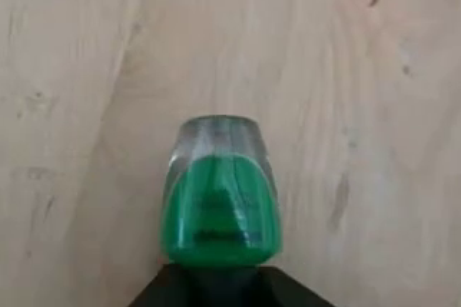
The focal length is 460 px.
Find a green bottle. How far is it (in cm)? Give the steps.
Position in the image: (221, 220)
Opposite edges: (220, 116), (220, 266)
Apparent size = 266 - 116 = 150 px
True size ≈ 3.1 cm
Depth = focal length · true size / apparent size = 460 · 3.1 / 150 = 9.5 cm
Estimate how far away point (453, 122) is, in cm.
10.2
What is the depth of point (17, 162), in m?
0.102
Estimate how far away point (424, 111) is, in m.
0.102
